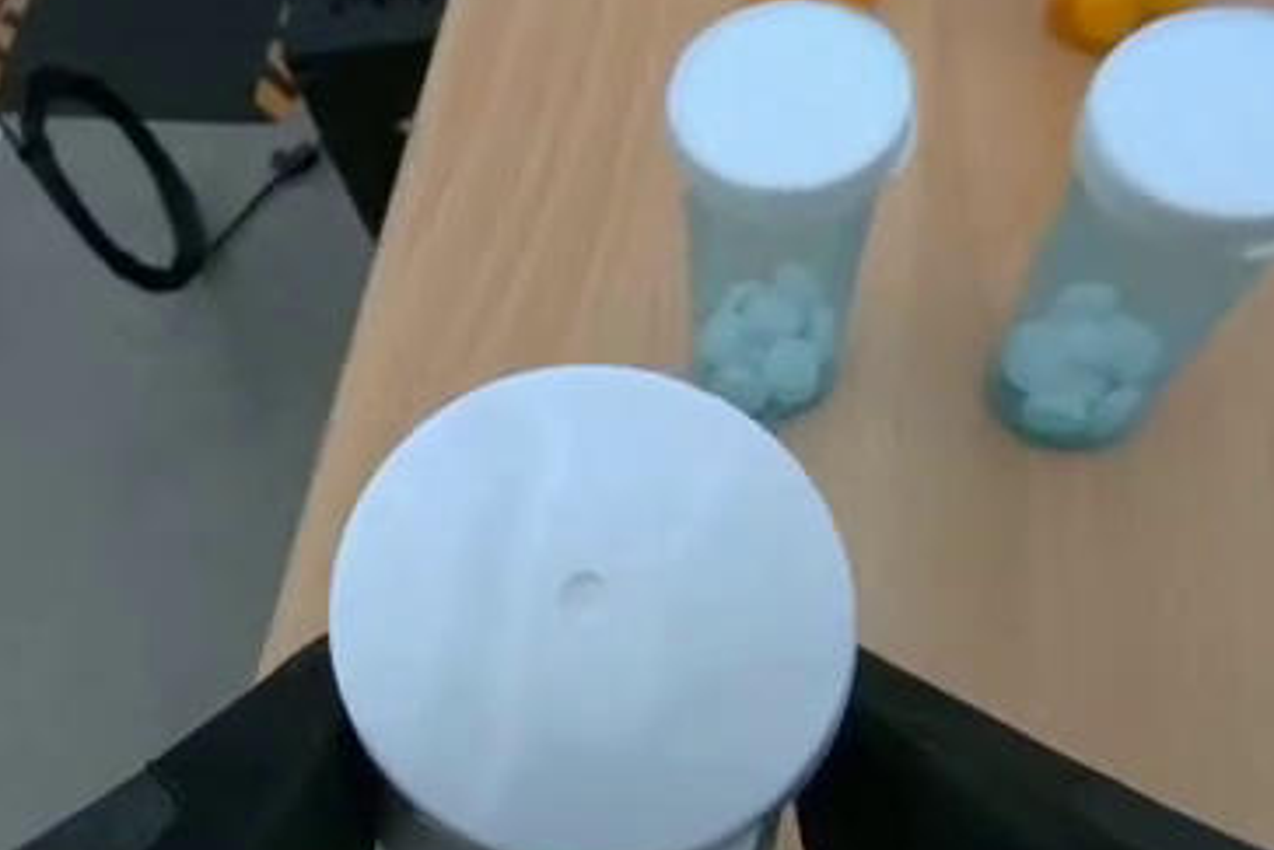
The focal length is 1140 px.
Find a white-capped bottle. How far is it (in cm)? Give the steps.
Pixel: (589, 648)
Opposite edges: (334, 664), (855, 664)
Size in the image = 855 - 334 = 521 px
True size ≈ 3.7 cm
Depth = focal length · true size / size in the image = 1140 · 3.7 / 521 = 8.1 cm
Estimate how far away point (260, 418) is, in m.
1.338
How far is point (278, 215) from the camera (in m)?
1.441
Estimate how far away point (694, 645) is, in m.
0.080
